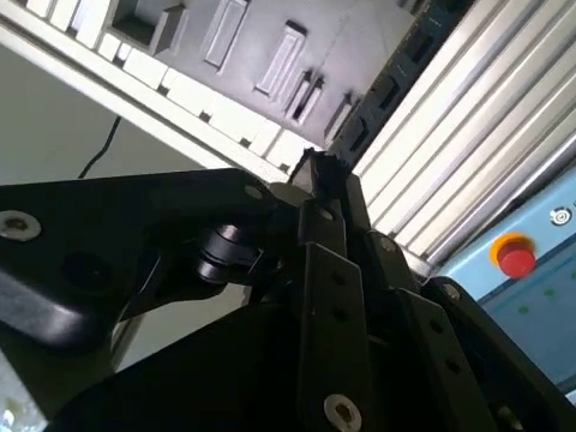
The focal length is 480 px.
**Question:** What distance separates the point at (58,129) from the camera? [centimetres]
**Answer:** 130.9

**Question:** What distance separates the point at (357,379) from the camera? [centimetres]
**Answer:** 7.0

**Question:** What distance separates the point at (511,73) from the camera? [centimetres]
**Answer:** 35.7

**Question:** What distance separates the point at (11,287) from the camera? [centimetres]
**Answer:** 6.5

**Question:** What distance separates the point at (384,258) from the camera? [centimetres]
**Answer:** 11.8

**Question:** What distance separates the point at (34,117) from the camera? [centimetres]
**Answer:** 130.1

